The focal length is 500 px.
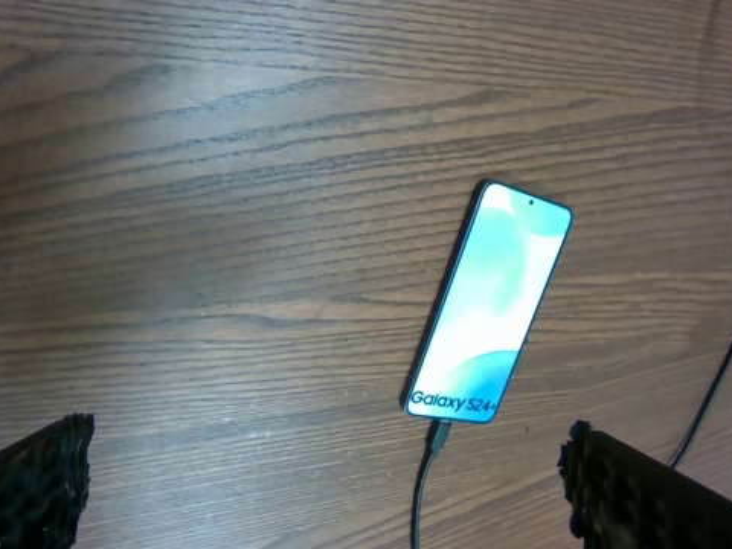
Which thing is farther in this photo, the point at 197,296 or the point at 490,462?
the point at 490,462

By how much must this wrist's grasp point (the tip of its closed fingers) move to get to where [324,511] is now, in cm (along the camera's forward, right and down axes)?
(23.4, -2.2, 12.5)

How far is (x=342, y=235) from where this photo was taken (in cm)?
27.9

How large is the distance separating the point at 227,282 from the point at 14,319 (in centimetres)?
10.1

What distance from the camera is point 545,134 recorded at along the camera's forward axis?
0.315m

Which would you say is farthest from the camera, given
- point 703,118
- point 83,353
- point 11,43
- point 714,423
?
point 714,423

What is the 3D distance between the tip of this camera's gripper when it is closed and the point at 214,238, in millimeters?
179

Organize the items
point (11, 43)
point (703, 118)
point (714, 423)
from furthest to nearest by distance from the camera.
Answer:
point (714, 423) → point (703, 118) → point (11, 43)

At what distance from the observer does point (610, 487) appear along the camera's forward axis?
0.088 metres

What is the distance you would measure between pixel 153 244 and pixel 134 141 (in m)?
0.050

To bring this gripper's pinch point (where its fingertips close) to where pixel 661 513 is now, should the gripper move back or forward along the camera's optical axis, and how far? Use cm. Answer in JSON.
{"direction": "back", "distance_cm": 1.9}

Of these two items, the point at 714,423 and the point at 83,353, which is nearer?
the point at 83,353

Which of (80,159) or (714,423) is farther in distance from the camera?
(714,423)

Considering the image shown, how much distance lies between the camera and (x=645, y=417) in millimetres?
438

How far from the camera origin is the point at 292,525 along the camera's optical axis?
1.056ft

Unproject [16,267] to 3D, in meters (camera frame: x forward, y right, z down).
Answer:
(0.218, -0.162, -0.003)

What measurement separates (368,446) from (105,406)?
0.164 m

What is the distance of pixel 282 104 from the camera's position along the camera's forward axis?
0.246 meters

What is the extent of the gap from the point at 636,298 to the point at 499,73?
0.212 meters

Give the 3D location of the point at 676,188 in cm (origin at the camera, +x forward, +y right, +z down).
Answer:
(37.4, 22.6, -6.3)

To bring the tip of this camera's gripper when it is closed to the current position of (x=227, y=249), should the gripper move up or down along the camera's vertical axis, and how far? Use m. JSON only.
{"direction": "up", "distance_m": 0.047}

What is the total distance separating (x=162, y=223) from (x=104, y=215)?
0.086 feet

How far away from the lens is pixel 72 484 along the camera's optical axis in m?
0.085

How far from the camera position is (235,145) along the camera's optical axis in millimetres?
243

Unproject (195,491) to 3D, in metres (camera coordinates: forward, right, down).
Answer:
(0.287, -0.101, 0.129)

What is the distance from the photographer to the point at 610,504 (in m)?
0.088

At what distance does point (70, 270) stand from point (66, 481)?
0.573 feet
